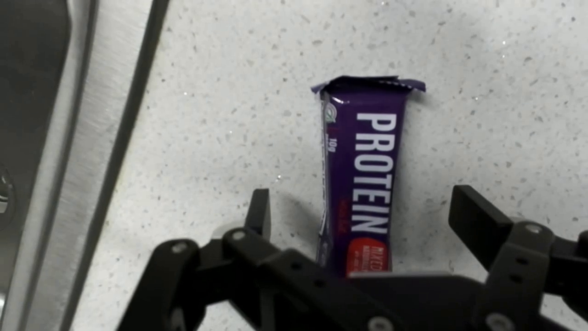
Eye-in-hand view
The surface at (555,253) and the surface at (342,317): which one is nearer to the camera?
The surface at (342,317), by the look of it.
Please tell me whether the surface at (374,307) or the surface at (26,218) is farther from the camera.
The more distant is the surface at (26,218).
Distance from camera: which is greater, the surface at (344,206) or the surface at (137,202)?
I'd go with the surface at (137,202).
